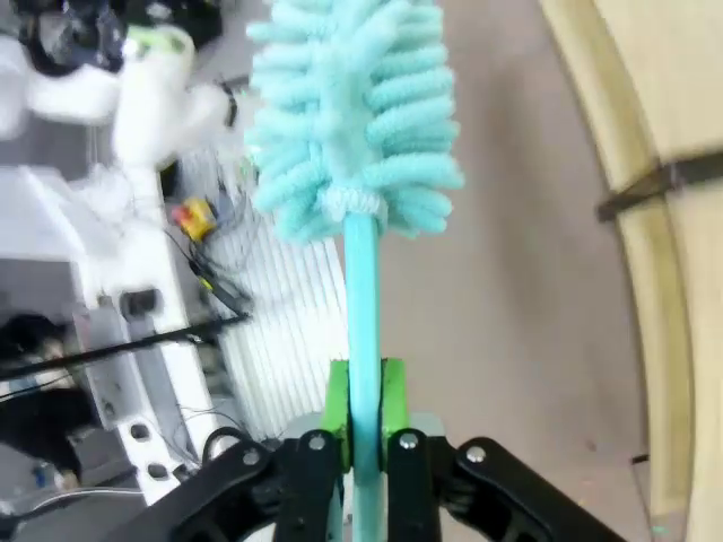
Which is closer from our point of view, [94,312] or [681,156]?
[681,156]

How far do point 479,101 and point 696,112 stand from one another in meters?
0.421

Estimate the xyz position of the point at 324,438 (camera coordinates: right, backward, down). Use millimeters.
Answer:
(-10, -103, 43)

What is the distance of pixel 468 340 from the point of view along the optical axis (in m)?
0.624

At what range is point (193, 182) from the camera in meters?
1.045

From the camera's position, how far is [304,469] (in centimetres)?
9.2

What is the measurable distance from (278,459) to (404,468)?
33 millimetres

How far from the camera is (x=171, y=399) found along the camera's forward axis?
3.387 feet

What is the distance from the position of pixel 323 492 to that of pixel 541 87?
62.5cm

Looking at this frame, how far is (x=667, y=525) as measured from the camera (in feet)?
1.541

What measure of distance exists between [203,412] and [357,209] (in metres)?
1.036

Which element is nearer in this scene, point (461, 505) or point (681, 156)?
point (461, 505)

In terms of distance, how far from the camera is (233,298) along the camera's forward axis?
0.987m

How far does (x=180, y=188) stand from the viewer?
1065 millimetres

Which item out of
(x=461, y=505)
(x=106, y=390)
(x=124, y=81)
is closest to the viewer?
(x=461, y=505)

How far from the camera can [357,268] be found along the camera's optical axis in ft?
0.395

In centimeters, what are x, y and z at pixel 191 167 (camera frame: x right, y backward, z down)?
(-47.5, -104.6, -30.9)

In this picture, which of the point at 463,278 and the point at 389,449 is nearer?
the point at 389,449

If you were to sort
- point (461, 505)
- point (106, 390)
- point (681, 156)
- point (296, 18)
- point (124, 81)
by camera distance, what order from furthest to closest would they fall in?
point (106, 390) > point (124, 81) > point (681, 156) > point (296, 18) > point (461, 505)

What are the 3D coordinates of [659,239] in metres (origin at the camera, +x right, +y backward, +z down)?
(0.316, -0.354, -0.041)

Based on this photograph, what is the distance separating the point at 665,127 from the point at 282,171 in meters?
0.245

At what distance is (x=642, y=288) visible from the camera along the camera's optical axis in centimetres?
36.6

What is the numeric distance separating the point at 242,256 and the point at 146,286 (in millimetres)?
306
